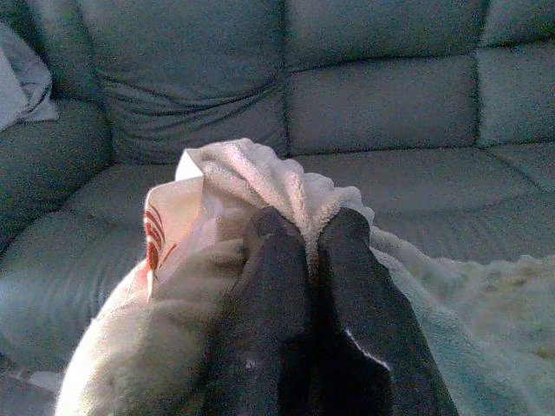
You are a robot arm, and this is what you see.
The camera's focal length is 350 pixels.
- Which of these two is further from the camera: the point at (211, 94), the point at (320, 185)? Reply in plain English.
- It's the point at (211, 94).
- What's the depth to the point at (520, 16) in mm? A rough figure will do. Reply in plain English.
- I'd say 927 mm.
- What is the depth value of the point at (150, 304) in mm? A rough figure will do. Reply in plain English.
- About 73 mm from the camera.
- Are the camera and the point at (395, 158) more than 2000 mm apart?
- no
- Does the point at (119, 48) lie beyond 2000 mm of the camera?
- no
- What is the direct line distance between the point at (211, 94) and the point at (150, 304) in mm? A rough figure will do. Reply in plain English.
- Straight line: 975 mm.
